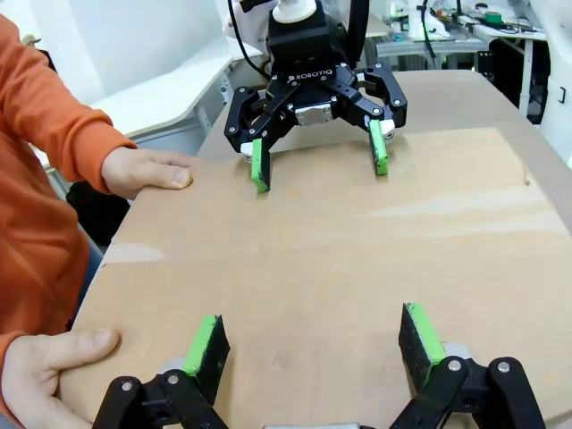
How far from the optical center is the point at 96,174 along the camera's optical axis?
12.00 inches

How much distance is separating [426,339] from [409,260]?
0.221 feet

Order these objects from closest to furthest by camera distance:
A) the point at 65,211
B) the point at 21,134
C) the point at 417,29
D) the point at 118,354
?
1. the point at 118,354
2. the point at 21,134
3. the point at 65,211
4. the point at 417,29

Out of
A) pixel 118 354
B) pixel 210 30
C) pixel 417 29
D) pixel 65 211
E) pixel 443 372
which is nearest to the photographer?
pixel 443 372

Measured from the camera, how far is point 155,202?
0.27m

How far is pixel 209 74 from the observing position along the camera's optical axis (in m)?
0.98

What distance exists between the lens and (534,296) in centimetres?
13.2

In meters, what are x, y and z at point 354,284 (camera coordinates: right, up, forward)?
(0.032, -0.028, 0.165)

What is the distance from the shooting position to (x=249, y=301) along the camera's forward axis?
0.17 metres

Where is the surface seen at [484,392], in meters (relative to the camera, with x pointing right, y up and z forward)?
(0.061, -0.052, 0.081)

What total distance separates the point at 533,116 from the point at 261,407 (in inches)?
87.85

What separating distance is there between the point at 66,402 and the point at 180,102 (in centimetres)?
85.2

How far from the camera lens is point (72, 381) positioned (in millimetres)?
151

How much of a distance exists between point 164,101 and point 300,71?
0.80m

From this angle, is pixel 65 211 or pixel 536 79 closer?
pixel 65 211

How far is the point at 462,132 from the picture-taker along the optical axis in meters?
0.24

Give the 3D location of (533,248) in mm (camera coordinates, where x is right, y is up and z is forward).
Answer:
(139, -10, 151)

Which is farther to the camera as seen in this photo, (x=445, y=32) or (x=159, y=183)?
(x=445, y=32)

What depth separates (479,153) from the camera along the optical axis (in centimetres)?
21.9

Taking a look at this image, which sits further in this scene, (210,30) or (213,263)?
(210,30)

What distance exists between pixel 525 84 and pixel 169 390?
2.00 metres

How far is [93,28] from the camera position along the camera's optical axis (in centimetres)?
139.6

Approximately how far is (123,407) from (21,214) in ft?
1.23
